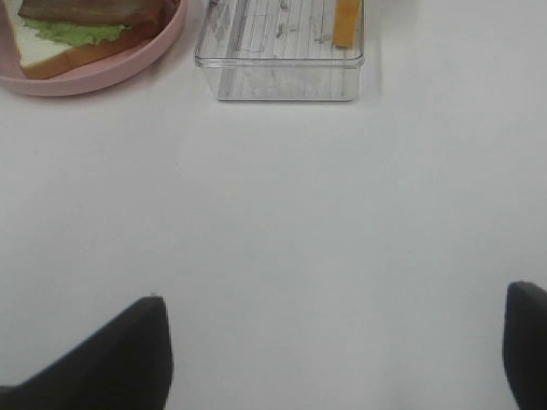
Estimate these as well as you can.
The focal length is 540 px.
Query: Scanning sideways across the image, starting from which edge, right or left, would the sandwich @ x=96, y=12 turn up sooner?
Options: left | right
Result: left
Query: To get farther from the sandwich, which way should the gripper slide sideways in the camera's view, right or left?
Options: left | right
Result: right
